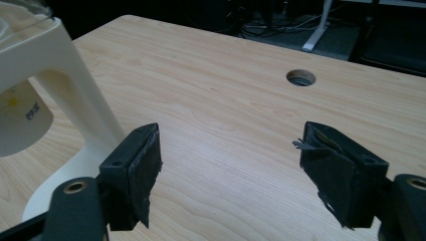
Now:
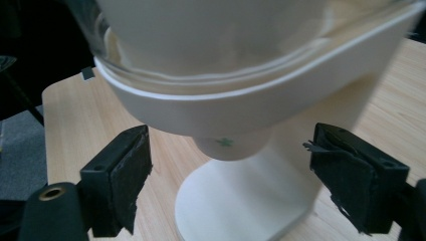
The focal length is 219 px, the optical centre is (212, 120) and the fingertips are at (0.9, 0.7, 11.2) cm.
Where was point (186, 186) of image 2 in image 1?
[36, 198]
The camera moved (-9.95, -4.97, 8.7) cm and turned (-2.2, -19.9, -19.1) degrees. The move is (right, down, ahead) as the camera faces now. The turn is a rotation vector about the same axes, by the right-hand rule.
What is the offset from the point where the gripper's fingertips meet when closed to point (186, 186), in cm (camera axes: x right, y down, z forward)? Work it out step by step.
Same point in image 1: (36, 198)
Lens distortion: small
Without the rotation = (36, 198) rotated by (2.2, 19.9, 19.1) degrees = (126, 137)
Parallax in x = 126 - 186 = -60 px
Pixels from centre = 126 - 212 = -86 px
Depth = (focal length * move right - pixels from centre * move ahead) / parallax = (219 * (-9.95) - (-86) * 8.7) / (-60) = (-2179.05 - (-748.2)) / (-60) = -1430.85 / (-60) = 23.8 cm
Right of the camera = (x - centre x) * depth / focal length = (186 - 212) * 23.8 / 219 = -2.8 cm
Down from the camera = (y - centre y) * depth / focal length = (186 - 120) * 23.8 / 219 = 7.2 cm
From the fingertips = (right, down, depth) - fingertips = (-2.8, 7.2, 23.8) - (0.9, 0.7, 11.2) = (-3.7, 6.5, 12.6) cm
If I closed now, would that point be between the fingertips? no
